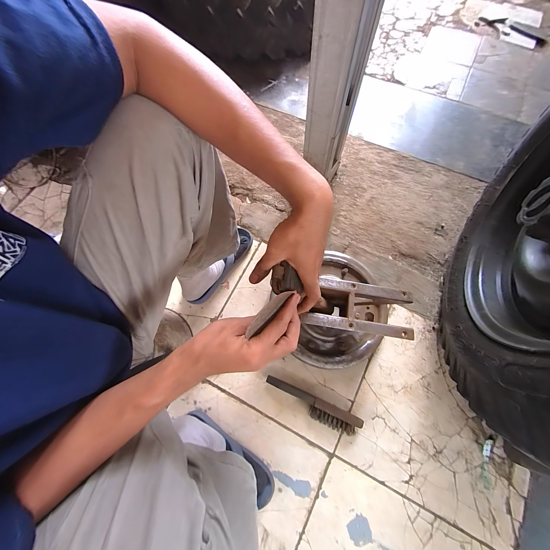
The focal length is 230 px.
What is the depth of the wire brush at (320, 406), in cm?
55.3
